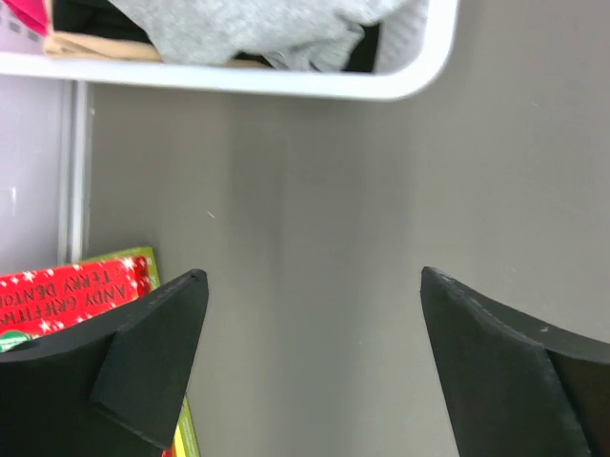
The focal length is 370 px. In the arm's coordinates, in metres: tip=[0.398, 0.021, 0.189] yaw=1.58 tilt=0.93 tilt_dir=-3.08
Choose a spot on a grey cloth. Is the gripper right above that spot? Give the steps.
Grey cloth: at (306, 35)
Where the gripper would land: (329, 262)
Gap right in the image: about -0.009 m
Gap up in the image: about 0.139 m
Image right, in the arm's axes = (cos(yaw), sin(yaw)) = (cos(1.58), sin(1.58)) = (-0.009, 1.000)
Image up, in the arm's axes = (-sin(yaw), cos(yaw)) = (-1.000, -0.009)
Move = gap right * image right + gap up * image up = -0.009 * (-0.009, 1.000) + 0.139 * (-1.000, -0.009) = (-0.139, -0.010) m
New position = tip + move = (0.398, 0.021) + (-0.139, -0.010) = (0.259, 0.011) m
Length of the move = sqrt((-0.139)^2 + (-0.010)^2) = 0.139 m
Lined up (within 0.02 m)? 0.139 >= 0.02, so no
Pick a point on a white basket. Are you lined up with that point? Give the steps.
White basket: at (416, 40)
Where the gripper would land: (329, 262)
Gap right in the image: about 0.056 m
Gap up in the image: about 0.136 m
Image right, in the arm's axes = (cos(yaw), sin(yaw)) = (cos(1.58), sin(1.58)) = (-0.009, 1.000)
Image up, in the arm's axes = (-sin(yaw), cos(yaw)) = (-1.000, -0.009)
Move = gap right * image right + gap up * image up = 0.056 * (-0.009, 1.000) + 0.136 * (-1.000, -0.009) = (-0.137, 0.055) m
New position = tip + move = (0.398, 0.021) + (-0.137, 0.055) = (0.261, 0.076) m
Length of the move = sqrt((-0.137)^2 + 0.055^2) = 0.148 m
Lined up (within 0.02 m)? 0.148 >= 0.02, so no
